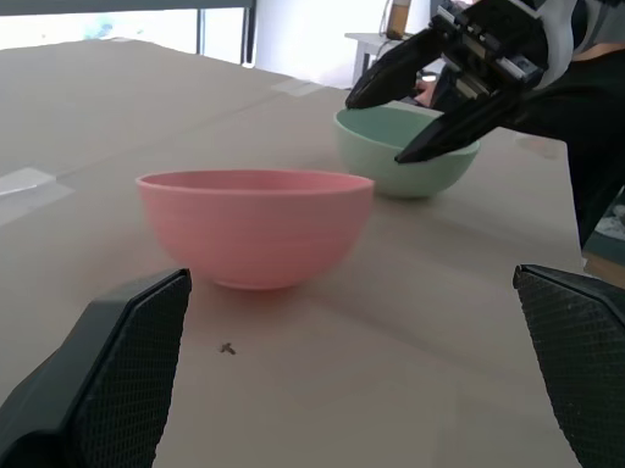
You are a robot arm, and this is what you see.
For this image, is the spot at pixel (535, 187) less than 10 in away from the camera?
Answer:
No.
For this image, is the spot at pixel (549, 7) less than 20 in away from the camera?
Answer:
Yes.
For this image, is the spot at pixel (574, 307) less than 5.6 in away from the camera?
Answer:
Yes.
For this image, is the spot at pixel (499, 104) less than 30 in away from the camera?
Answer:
Yes.
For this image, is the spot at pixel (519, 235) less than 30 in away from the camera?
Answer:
Yes.
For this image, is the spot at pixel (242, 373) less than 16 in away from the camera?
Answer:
Yes.
